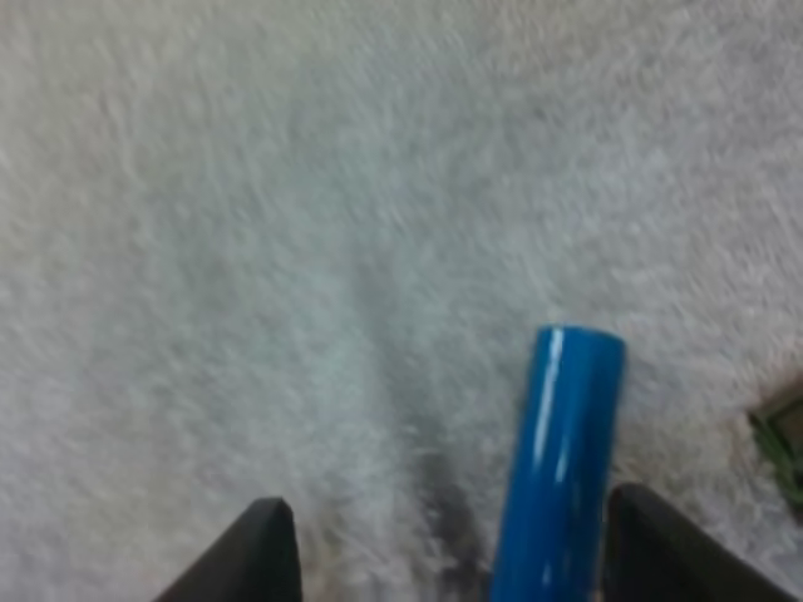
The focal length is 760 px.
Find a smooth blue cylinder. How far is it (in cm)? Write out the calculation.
Location: (547, 546)
Opposite edges: (514, 461), (606, 473)
Apparent size = sqrt((606 - 514)^2 + (473 - 461)^2) = 93 px
Real size ≈ 1.7 cm
Depth = focal length * real size / apparent size = 760 * 1.7 / 93 = 13.9 cm
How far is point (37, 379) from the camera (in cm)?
19.9
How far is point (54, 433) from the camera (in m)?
0.192
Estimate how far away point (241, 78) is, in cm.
20.8
